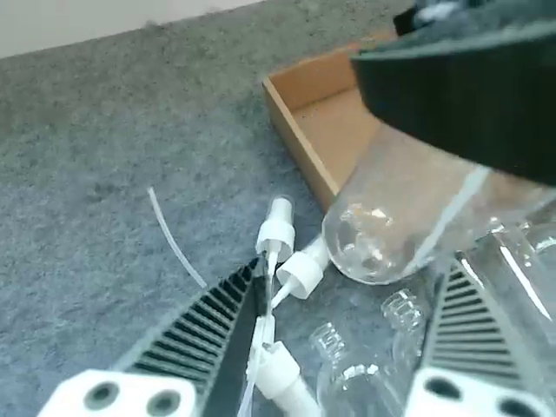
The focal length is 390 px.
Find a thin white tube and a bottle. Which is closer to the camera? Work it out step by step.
Thin white tube: pixel (168, 236), depth ≈ 26.4 cm
Bottle: pixel (354, 386), depth ≈ 20.5 cm
Comparison: 20.5 < 26.4
Closer: bottle
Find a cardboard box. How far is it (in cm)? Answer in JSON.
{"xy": [323, 122], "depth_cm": 30.4}
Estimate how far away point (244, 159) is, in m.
0.294
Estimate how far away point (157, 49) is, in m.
0.377
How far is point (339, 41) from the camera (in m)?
0.357
